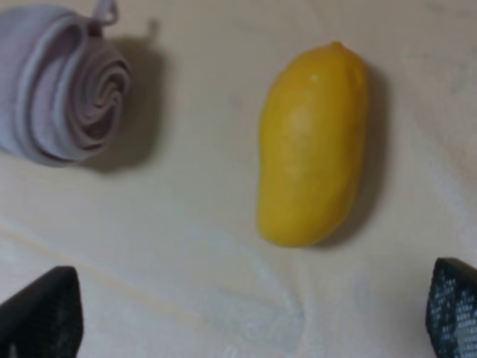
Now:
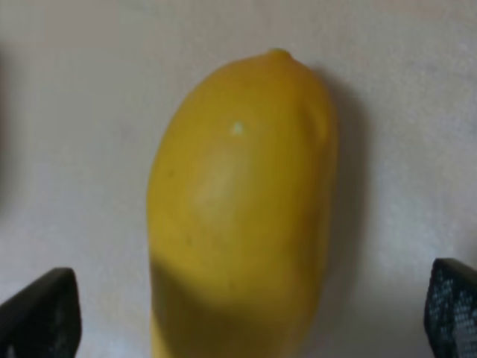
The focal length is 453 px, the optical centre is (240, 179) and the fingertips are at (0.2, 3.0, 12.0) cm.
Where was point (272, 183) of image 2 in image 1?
[331, 106]
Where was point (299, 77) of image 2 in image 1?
[347, 54]
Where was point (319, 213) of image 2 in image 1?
[357, 129]
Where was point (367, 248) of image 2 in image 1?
[387, 170]
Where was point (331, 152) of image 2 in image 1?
[364, 95]
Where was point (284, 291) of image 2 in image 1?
[336, 170]
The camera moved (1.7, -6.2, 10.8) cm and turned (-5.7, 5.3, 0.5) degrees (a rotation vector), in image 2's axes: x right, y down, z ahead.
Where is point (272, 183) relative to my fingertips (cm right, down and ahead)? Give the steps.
Match in image 1: (331, 106)
Lens distortion: small
With the camera's turn undone = (331, 106) rotated by (5.7, -5.3, -0.5) degrees = (289, 60)
Shift in y = 60 − 183 = -123 px
Pixels from centre = 60 − 179 = -119 px
Depth = (focal length × move down − pixels from centre × move ahead) / shift = (453 × (-6.2) − (-119) × 10.8) / (-123) = (-2808.6 − (-1285.2)) / (-123) = -1523.4 / (-123) = 12.4 cm
Right of the camera = (x − centre x) × depth / focal length = (272 − 240) × 12.4 / 453 = 0.9 cm
Down from the camera = (y − centre y) × depth / focal length = (183 − 179) × 12.4 / 453 = 0.1 cm
Offset = (right, down, depth) − fingertips = (0.9, 0.1, 12.4) − (0.2, 3.0, 12.0) = (0.7, -2.9, 0.4) cm
Would the fingertips close on that exact spot? no
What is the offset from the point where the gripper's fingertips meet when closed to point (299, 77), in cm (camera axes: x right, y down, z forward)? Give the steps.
Match in image 1: (347, 54)
Lens distortion: small
With the camera's turn undone = (347, 54) rotated by (5.7, -5.3, -0.5) degrees = (305, 6)
Shift in y = 6 − 77 = -71 px
Pixels from centre = 6 − 179 = -173 px
Depth = (focal length × move down − pixels from centre × move ahead) / shift = (453 × (-6.2) − (-173) × 10.8) / (-71) = (-2808.6 − (-1868.4)) / (-71) = -940.2 / (-71) = 13.2 cm
Right of the camera = (x − centre x) × depth / focal length = (299 − 240) × 13.2 / 453 = 1.7 cm
Down from the camera = (y − centre y) × depth / focal length = (77 − 179) × 13.2 / 453 = -3.0 cm
Offset = (right, down, depth) − fingertips = (1.7, -3.0, 13.2) − (0.2, 3.0, 12.0) = (1.5, -6.0, 1.2) cm
Would the fingertips close on that exact spot? no
